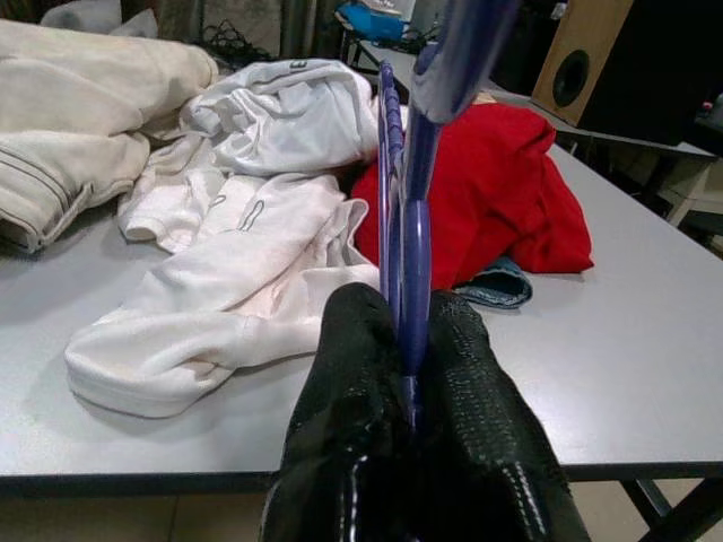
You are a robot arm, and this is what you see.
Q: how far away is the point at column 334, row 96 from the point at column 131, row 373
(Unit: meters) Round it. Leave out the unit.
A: 0.26
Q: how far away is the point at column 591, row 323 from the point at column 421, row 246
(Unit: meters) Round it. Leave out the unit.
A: 0.34
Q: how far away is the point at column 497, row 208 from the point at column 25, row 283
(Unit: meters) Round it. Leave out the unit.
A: 0.31
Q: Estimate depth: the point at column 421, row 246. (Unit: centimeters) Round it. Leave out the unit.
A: 7
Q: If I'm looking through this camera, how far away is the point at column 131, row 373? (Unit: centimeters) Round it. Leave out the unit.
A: 20
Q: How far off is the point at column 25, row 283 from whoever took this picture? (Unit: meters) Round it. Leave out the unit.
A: 0.26
